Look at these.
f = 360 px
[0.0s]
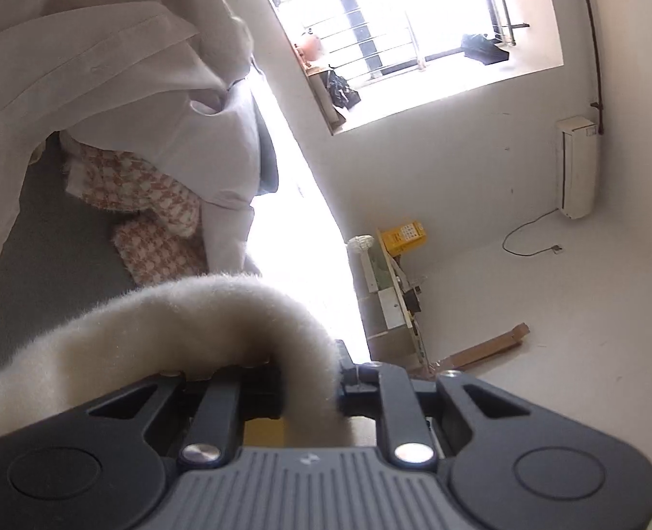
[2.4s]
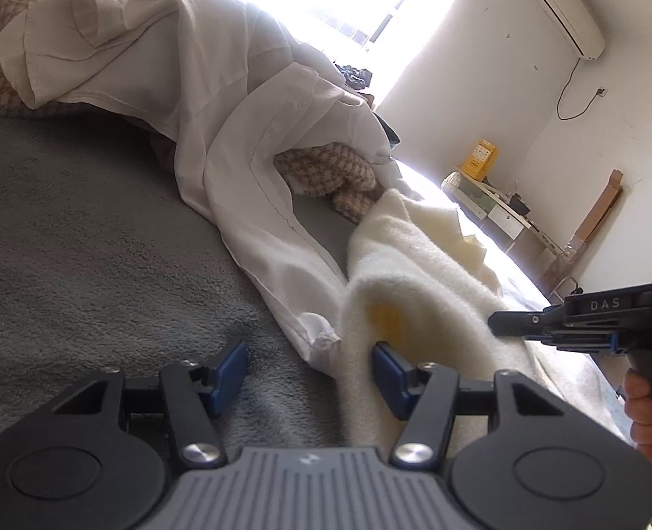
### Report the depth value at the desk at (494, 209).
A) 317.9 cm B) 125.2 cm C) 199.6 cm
C

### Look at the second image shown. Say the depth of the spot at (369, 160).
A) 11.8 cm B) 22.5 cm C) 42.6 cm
C

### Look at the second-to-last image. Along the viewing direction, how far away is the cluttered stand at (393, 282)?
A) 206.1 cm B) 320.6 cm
A

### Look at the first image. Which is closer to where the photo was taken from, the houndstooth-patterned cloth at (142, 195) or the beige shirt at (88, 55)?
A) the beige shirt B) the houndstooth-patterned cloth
A

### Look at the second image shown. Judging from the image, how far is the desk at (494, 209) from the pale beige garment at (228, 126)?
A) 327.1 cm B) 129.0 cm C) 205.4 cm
C

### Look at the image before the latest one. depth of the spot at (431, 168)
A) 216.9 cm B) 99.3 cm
A

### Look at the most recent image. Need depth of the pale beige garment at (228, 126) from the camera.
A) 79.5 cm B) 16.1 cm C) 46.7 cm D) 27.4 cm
D

